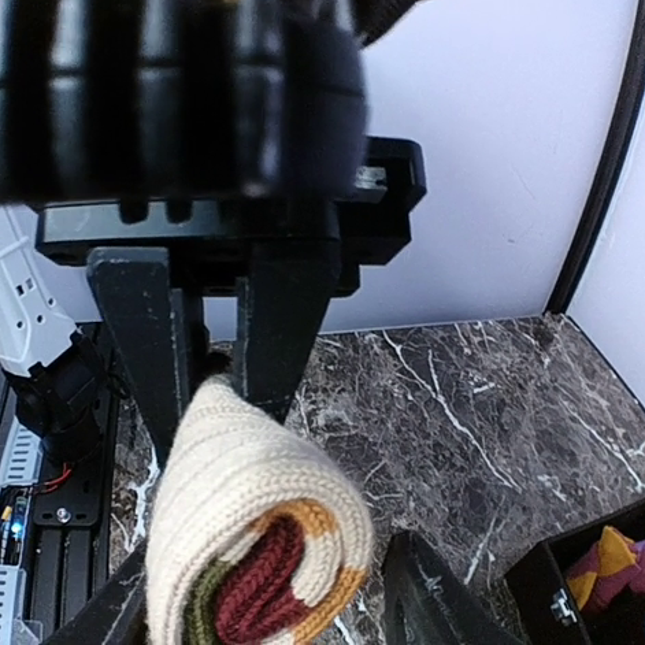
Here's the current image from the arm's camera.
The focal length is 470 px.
[request] What forward distance along the approach axis separates the fingertips from the black compartment box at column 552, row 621?
[A] 0.021 m [B] 0.010 m [C] 0.043 m [D] 0.091 m
[reply] D
[request] In the wrist view, how should the gripper be shifted to sit in line with the black compartment box?
[A] left: 0.223 m and down: 0.265 m [B] right: 0.223 m and up: 0.265 m [C] right: 0.223 m and down: 0.265 m [D] left: 0.223 m and up: 0.265 m
[reply] C
